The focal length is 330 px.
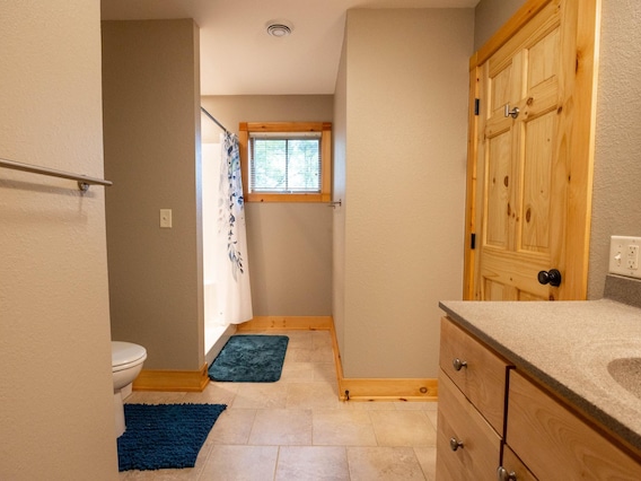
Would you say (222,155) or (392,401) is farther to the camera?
(222,155)

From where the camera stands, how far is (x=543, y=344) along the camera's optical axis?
2.38 ft

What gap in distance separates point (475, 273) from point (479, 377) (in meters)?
1.27

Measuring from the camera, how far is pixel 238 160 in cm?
312

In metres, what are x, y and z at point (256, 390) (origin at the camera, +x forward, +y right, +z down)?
(2.23, -0.44, 1.01)

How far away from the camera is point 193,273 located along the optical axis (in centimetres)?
215

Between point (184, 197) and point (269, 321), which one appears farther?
point (269, 321)

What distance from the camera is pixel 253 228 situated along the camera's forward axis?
3.40 meters

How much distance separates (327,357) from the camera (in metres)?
2.77

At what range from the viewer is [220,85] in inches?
120

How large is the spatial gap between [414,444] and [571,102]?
167cm

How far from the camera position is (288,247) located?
11.2ft

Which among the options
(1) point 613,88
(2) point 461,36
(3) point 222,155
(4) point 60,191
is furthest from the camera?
(3) point 222,155

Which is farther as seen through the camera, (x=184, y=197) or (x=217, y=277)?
(x=217, y=277)

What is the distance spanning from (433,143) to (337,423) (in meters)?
1.73

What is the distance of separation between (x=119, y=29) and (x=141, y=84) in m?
0.37

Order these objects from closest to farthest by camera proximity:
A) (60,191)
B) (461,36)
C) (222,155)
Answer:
(60,191) → (461,36) → (222,155)

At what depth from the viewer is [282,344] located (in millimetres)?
3017

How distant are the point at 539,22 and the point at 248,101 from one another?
2575mm

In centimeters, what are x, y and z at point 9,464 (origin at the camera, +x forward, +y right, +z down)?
(67, -66, 47)

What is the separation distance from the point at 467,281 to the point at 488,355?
4.39 feet

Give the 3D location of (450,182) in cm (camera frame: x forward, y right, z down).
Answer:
(208, 79, -36)

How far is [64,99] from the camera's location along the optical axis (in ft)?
2.76
